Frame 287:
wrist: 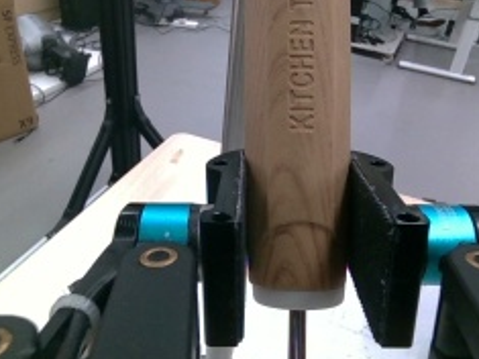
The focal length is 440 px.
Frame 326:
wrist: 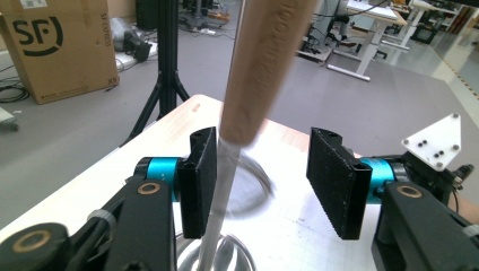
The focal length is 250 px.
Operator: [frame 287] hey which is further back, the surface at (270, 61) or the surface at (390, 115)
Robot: surface at (390, 115)
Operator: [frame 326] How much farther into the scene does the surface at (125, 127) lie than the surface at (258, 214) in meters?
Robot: 1.06
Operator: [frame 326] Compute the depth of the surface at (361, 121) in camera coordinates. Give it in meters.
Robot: 2.10
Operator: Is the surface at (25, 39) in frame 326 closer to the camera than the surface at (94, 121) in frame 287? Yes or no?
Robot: Yes
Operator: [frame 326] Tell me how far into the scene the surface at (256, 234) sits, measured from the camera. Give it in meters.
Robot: 0.39
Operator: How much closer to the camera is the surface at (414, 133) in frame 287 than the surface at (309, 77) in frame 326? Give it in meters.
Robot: 0.43
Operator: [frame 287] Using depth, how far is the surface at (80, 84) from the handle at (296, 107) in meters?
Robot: 2.44
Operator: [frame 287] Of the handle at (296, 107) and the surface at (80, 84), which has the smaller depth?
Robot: handle at (296, 107)
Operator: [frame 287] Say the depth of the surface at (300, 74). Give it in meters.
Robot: 0.09
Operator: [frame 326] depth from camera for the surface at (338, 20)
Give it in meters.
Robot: 3.29
